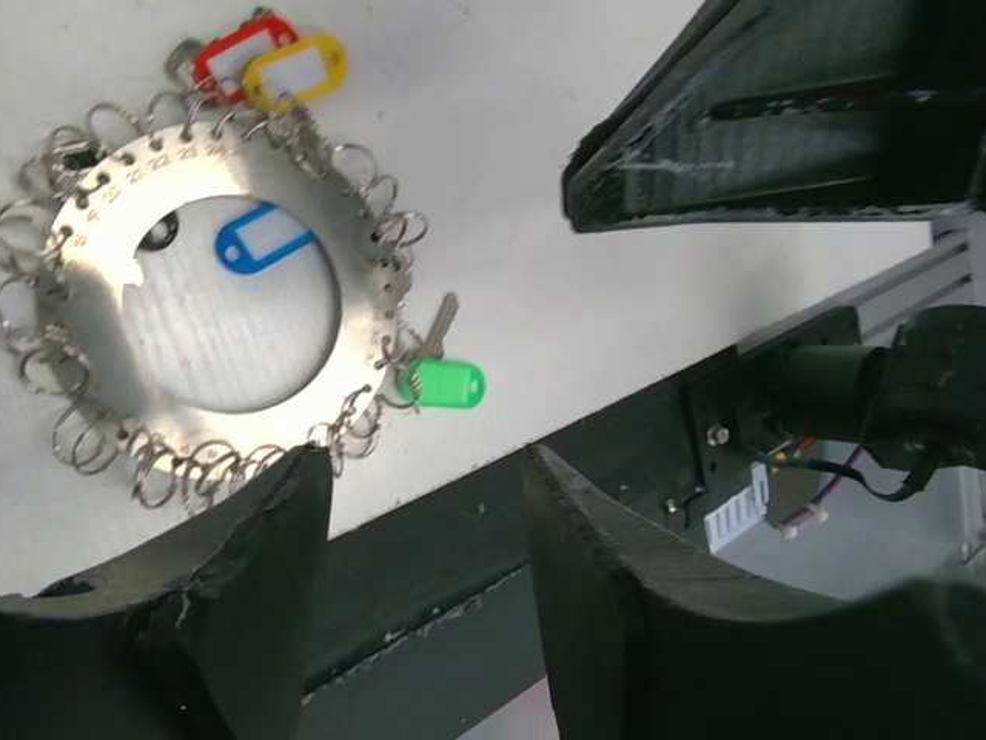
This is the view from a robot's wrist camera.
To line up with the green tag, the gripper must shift right.
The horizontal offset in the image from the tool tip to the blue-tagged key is 2.6 inches left.
